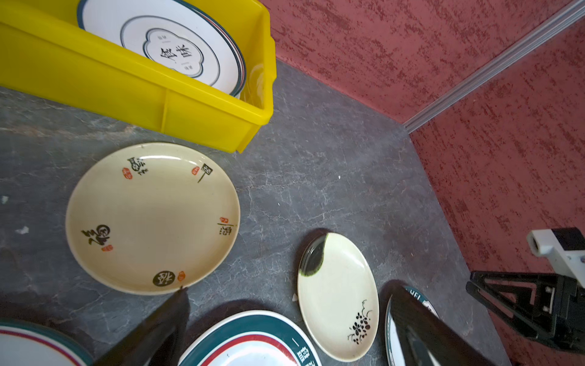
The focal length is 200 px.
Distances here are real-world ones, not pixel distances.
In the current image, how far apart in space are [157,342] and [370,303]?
1.073 ft

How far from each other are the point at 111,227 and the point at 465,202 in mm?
880

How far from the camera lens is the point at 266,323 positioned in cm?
22.3

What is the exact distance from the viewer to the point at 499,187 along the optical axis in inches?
23.91

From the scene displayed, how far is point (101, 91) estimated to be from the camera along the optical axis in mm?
202

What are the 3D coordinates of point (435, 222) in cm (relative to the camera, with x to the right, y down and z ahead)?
(41.6, 11.0, 58.9)

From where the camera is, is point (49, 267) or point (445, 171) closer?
point (49, 267)

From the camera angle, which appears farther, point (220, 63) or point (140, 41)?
point (220, 63)

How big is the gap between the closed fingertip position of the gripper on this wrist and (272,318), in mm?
161

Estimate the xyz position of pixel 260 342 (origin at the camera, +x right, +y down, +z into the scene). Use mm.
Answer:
(-32, 159, 218)

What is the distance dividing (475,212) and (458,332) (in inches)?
14.78

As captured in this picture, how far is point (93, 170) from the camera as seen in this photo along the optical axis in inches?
7.64

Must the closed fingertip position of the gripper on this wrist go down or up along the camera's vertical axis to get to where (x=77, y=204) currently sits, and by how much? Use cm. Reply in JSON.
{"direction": "up", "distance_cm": 3.2}

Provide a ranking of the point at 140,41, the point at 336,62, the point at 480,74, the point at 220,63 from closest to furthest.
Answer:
1. the point at 140,41
2. the point at 220,63
3. the point at 336,62
4. the point at 480,74

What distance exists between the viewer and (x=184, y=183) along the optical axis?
248mm

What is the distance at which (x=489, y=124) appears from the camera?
0.644 metres

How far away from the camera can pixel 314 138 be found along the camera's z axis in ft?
1.447

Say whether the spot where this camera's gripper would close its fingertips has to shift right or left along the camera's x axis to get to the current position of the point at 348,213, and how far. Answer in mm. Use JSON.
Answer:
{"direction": "right", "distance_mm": 111}

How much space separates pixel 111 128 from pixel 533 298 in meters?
0.551

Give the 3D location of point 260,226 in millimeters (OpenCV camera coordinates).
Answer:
(-42, 58, 284)

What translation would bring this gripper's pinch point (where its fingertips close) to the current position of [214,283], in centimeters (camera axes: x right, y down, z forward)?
(-8.2, 5.4, 13.1)

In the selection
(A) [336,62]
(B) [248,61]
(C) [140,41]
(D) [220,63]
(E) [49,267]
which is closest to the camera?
(E) [49,267]

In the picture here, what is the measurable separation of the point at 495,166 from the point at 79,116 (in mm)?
936

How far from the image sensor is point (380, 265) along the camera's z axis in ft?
1.260

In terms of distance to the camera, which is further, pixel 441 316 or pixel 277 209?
pixel 441 316

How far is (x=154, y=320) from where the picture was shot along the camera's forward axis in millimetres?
73

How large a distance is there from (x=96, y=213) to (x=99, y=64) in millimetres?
124
